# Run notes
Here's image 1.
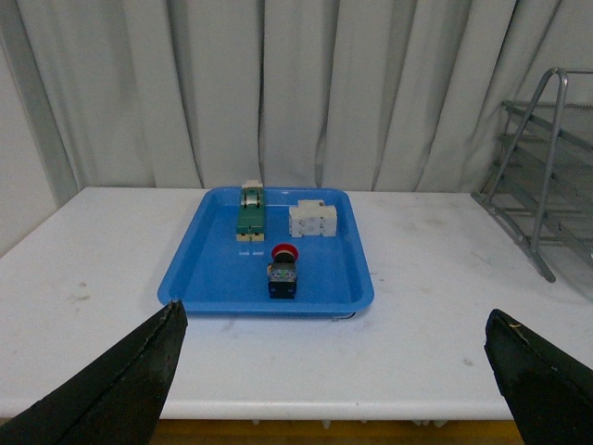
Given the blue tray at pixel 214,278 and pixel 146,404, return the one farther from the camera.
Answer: the blue tray at pixel 214,278
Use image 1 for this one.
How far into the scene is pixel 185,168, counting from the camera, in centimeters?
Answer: about 72.9 cm
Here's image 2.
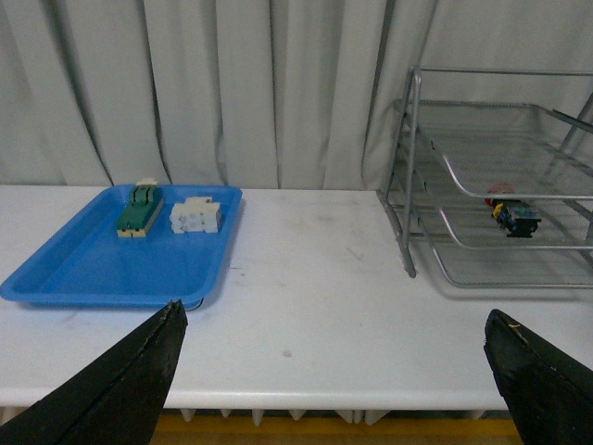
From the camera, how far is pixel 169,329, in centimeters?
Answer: about 8.9 cm
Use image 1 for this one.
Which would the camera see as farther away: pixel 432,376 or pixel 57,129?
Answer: pixel 57,129
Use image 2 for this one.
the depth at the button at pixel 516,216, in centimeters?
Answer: about 51.6 cm
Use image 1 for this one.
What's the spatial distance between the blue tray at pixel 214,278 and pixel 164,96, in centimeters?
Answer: about 34.5 cm
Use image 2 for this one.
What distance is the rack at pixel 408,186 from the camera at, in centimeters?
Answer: about 55.3 cm
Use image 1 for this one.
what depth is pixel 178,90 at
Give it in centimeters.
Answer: about 64.3 cm
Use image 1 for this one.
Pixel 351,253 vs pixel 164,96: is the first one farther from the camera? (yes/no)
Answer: no
